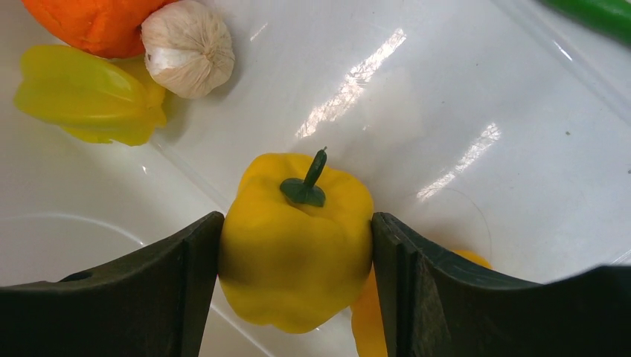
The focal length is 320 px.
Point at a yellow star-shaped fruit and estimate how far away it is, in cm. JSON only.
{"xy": [89, 93], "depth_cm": 16.4}
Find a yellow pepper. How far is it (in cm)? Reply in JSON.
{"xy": [294, 261], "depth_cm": 12.0}
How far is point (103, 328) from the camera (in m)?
0.061
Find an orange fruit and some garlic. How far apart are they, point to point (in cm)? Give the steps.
Orange fruit: pixel (89, 22), depth ≈ 14.7 cm
Garlic: pixel (187, 46), depth ≈ 16.2 cm
Offset in the image plane ≈ 4.0 cm
Depth offset = 16.2 - 14.7 = 1.5 cm
Straight-line distance = √(offset in the image plane² + depth offset²) = √(4.0² + 1.5²) = 4.3 cm
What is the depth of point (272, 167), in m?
0.141
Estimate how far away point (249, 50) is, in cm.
19.2
